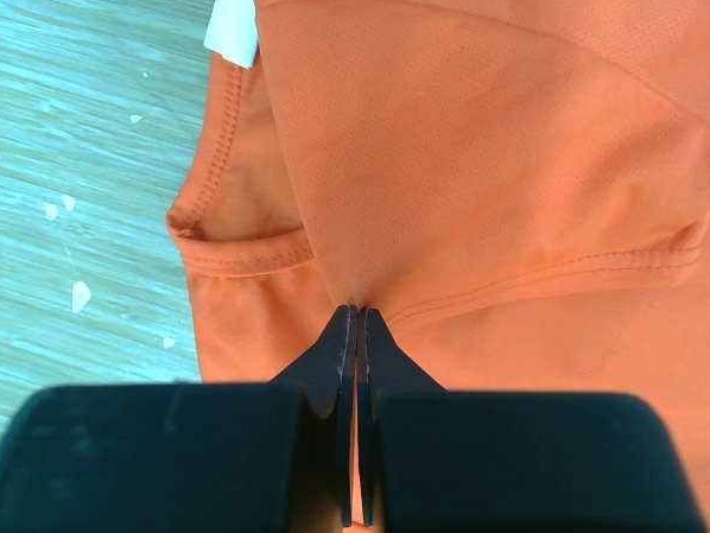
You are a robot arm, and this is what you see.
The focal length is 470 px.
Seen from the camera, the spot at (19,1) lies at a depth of 186 millimeters.
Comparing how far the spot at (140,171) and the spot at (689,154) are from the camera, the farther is the spot at (140,171).
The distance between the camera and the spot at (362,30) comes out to 131 millimeters.
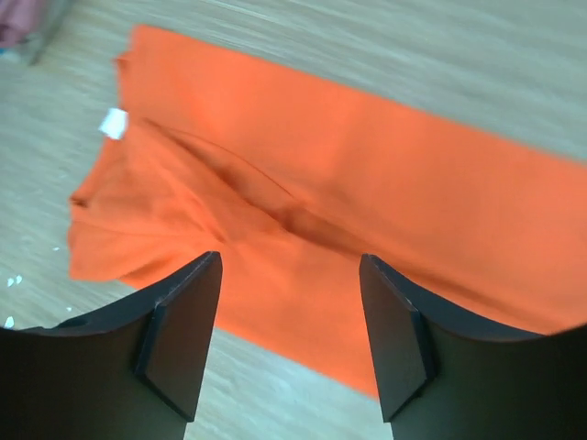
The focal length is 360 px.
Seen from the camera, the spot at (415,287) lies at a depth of 106 millimeters.
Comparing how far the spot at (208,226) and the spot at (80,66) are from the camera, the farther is the spot at (80,66).
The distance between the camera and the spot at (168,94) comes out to 336 millimeters.
